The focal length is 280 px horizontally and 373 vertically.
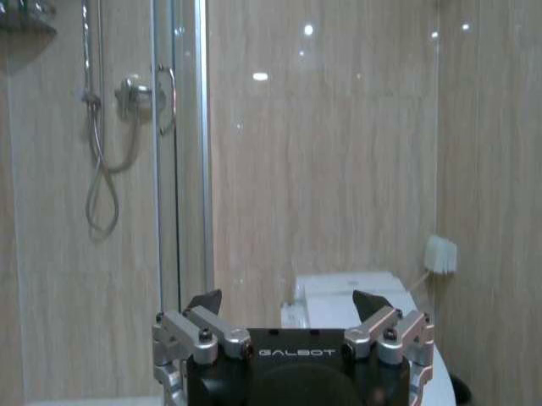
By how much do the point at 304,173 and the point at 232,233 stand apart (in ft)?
1.309

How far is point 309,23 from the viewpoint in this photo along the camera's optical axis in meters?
1.275

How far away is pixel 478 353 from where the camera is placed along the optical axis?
3.499 ft

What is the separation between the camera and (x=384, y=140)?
1312 millimetres

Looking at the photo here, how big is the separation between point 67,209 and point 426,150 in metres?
1.687

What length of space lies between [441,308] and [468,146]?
564 mm

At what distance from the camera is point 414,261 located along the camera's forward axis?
1336 mm

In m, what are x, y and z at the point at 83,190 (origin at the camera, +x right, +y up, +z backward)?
(-0.870, 0.051, -1.242)

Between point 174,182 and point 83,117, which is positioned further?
point 83,117

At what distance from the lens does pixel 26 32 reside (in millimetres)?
1197

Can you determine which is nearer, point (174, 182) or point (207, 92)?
point (174, 182)

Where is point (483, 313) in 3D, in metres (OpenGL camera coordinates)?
(0.798, -0.310, -1.047)

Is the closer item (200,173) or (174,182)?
(174,182)

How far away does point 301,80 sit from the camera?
128.3 cm

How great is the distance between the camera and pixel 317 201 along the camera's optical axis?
1.306m

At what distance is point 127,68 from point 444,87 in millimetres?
1449

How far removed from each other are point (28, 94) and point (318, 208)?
135.3 centimetres

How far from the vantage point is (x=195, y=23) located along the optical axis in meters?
1.230

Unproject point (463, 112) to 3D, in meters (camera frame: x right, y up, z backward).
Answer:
(0.788, 0.293, -1.145)

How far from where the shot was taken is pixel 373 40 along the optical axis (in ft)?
4.242

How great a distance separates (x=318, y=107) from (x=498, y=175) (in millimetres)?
719
